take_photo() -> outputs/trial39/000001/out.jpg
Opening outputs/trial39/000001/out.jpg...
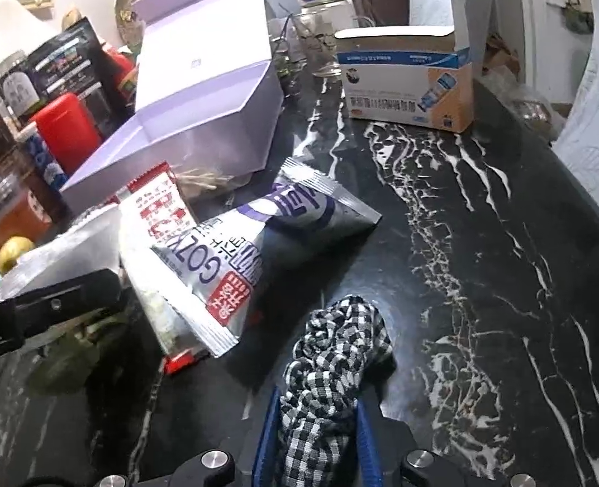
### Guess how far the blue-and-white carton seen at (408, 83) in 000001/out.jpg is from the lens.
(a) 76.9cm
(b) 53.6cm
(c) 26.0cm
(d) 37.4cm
(c)

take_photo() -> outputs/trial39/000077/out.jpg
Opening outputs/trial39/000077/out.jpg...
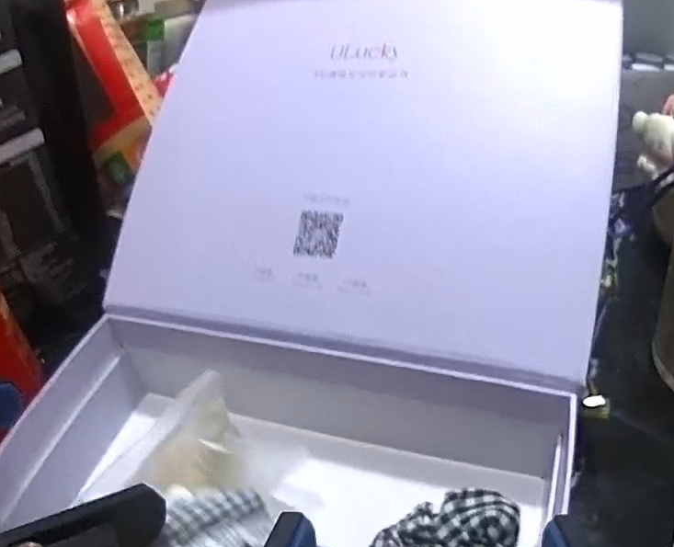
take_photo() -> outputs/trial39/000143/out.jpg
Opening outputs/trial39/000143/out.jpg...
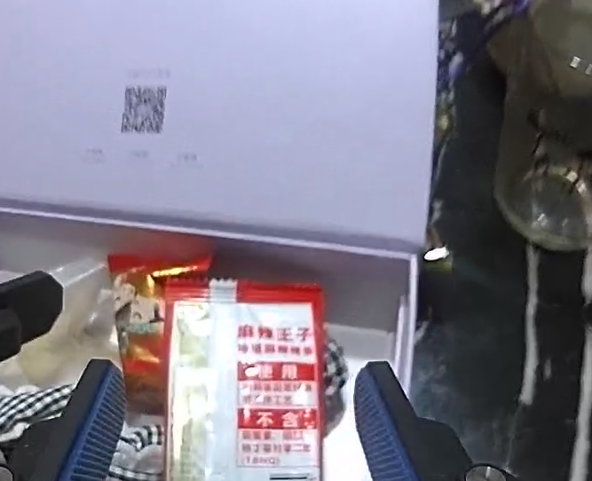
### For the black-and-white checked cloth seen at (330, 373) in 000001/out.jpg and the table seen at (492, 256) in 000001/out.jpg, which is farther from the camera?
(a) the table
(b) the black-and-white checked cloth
(a)

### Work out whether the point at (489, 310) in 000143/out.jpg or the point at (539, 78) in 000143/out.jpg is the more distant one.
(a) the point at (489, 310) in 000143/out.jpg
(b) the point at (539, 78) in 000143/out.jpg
(a)

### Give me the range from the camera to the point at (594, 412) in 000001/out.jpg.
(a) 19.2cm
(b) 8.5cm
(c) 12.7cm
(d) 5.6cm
(b)

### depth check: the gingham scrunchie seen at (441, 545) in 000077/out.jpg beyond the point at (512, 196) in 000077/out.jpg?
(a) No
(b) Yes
(a)

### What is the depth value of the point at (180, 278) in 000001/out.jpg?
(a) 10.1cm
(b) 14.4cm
(b)

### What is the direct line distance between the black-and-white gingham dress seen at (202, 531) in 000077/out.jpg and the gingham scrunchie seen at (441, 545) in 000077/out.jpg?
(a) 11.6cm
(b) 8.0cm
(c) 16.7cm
(b)

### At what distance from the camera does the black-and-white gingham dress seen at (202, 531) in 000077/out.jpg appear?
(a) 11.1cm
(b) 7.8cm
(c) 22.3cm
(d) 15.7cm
(d)

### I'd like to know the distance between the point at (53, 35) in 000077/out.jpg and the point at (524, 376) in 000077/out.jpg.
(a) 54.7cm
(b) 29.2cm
(b)

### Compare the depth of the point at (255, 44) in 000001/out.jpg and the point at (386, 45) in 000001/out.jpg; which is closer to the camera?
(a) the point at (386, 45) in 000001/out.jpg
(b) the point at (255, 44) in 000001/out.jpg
(a)

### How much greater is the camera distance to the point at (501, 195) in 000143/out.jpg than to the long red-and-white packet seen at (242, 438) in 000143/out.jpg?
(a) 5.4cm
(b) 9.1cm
(b)

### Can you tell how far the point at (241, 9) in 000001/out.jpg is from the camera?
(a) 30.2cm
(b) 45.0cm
(b)

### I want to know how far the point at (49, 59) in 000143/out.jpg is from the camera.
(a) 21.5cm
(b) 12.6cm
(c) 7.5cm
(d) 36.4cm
(a)

